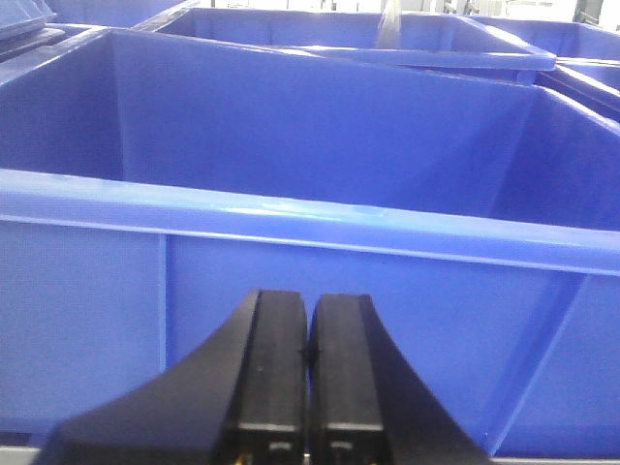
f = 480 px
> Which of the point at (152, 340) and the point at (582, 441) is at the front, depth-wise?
the point at (152, 340)
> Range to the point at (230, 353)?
0.088 meters
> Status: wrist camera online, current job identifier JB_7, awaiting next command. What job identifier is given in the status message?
The job identifier given is JB_7.
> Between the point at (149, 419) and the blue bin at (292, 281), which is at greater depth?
the blue bin at (292, 281)
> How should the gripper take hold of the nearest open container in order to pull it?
By its front rim
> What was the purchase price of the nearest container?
The photo does not show the price of the container, so I cannot tell.
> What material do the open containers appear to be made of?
Plastic
